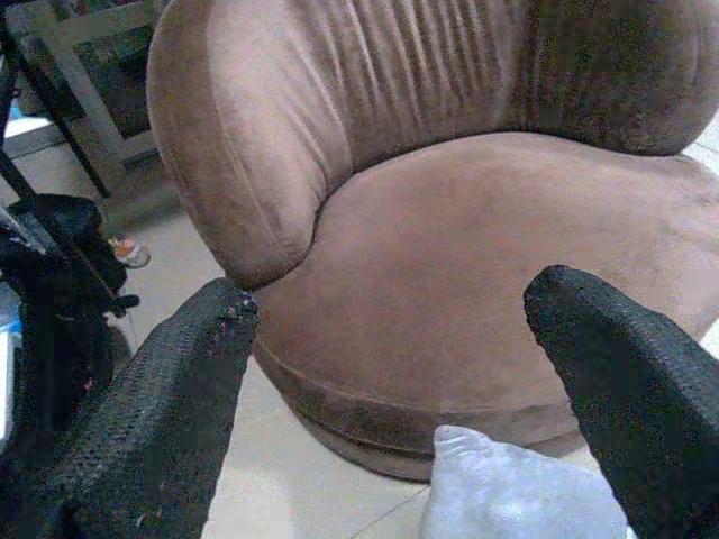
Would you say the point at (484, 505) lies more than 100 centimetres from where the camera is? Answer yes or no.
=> no
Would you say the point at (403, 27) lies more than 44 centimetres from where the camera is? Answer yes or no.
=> yes
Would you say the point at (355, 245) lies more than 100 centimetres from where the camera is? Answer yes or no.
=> no
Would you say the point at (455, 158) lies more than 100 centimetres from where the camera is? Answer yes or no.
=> no
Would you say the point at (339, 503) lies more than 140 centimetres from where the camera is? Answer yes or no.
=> no
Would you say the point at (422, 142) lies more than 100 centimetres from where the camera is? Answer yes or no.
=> no
